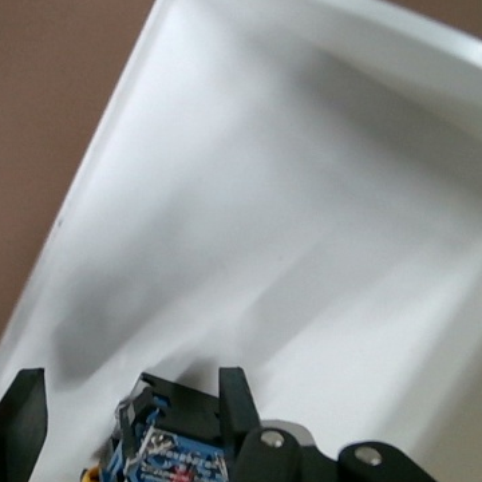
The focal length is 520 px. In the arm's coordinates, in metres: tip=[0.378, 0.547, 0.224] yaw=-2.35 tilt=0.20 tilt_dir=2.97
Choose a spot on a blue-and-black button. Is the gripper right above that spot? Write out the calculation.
Blue-and-black button: pixel (168, 457)
Spot straight below the gripper: (129, 370)
Error right in the image ≈ 0.010 m
Error up in the image ≈ -0.013 m
Image right, in the arm's axes = (cos(yaw), sin(yaw)) = (cos(-2.35), sin(-2.35)) = (-0.703, -0.711)
Image up, in the arm's axes = (-sin(yaw), cos(yaw)) = (0.711, -0.703)
Move = error right × image right + error up × image up = 0.010 × (-0.703, -0.711) + (-0.013) × (0.711, -0.703) = (-0.016, 0.002) m
New position = tip + move = (0.378, 0.547) + (-0.016, 0.002) = (0.362, 0.549) m
Distance to move = √((-0.016)² + 0.002²) = 0.016 m
Lined up (within 0.02 m)? 0.016 < 0.02, so yes
